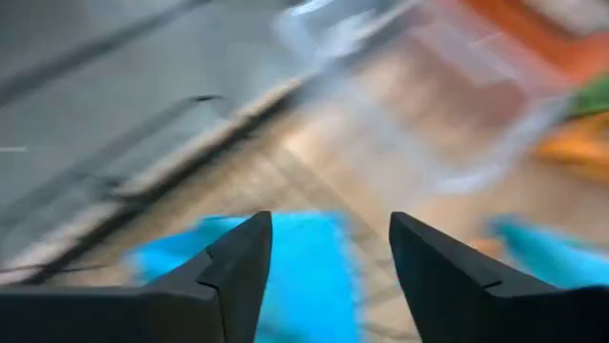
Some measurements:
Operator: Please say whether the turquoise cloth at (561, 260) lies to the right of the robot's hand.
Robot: yes
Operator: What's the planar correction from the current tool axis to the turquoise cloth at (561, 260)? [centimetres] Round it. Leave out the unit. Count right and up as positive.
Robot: (28, -16)
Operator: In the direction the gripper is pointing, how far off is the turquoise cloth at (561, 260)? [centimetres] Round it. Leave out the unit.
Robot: 20
